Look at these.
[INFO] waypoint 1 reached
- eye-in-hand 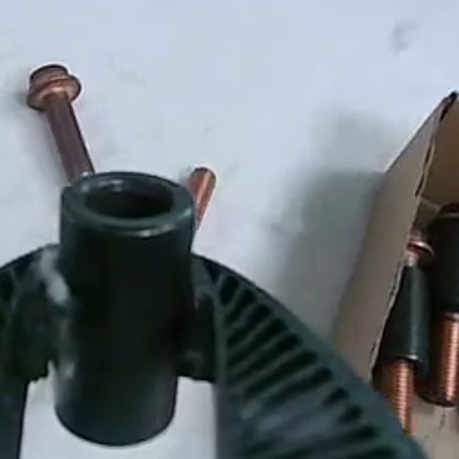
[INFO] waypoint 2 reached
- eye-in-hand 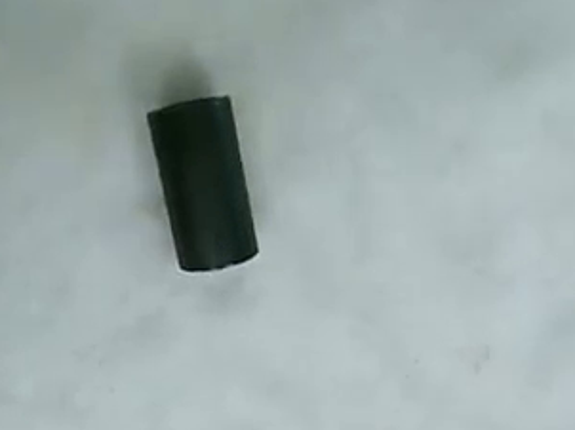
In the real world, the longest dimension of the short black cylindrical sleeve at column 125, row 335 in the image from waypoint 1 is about 4.1 cm.
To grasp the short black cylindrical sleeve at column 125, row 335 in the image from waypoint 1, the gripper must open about 2.0 cm.
